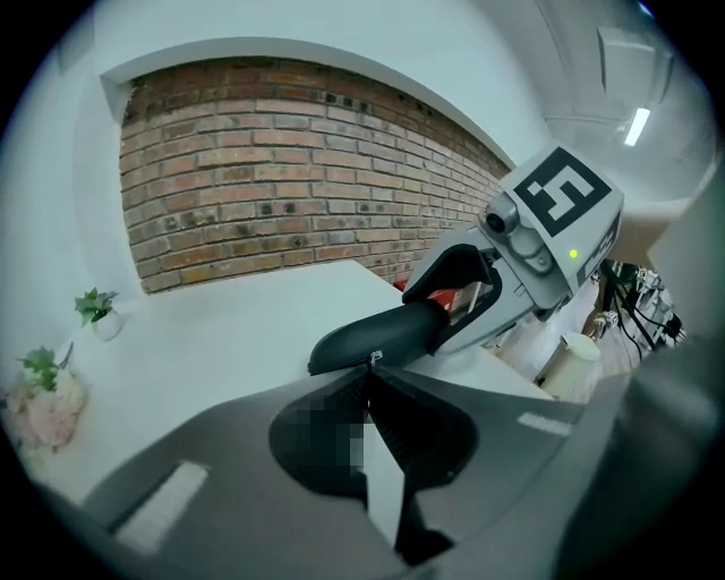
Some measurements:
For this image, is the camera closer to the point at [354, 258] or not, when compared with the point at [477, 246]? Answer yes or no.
No
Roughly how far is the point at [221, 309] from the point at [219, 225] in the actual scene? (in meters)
Somewhere around 0.356 m.
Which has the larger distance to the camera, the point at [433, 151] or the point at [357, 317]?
My answer is the point at [433, 151].
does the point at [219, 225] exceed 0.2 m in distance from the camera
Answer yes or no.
Yes
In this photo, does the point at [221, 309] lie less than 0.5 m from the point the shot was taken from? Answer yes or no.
Yes
